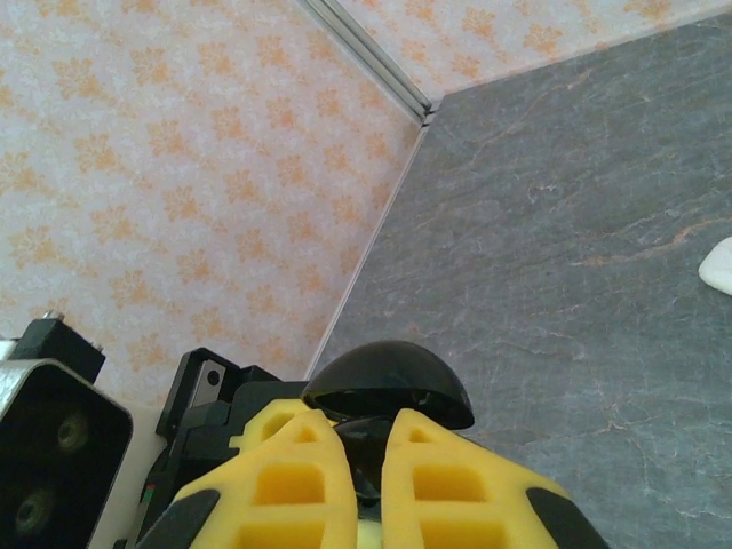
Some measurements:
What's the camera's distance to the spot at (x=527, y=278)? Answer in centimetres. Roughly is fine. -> 50
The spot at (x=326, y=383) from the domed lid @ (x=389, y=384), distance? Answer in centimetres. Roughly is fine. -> 2
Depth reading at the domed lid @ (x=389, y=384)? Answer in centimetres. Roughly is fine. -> 10
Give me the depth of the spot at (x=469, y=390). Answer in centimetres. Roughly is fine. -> 49
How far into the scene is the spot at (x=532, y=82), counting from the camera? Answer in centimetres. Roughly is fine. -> 66
